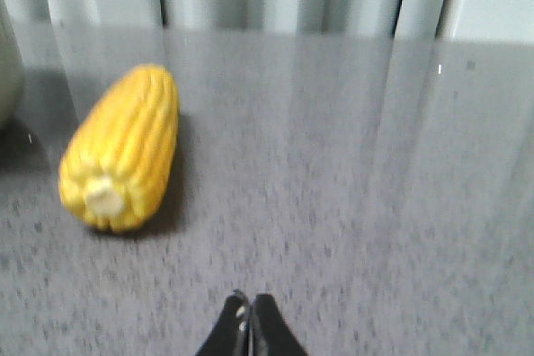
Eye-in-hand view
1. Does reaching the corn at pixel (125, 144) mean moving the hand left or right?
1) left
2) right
1)
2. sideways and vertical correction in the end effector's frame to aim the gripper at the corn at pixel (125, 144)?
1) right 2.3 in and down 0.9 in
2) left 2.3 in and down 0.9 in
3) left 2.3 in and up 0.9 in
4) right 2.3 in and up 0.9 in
3)
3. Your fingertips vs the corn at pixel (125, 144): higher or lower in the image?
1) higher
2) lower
2)
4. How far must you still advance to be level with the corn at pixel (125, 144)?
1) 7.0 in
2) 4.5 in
2)
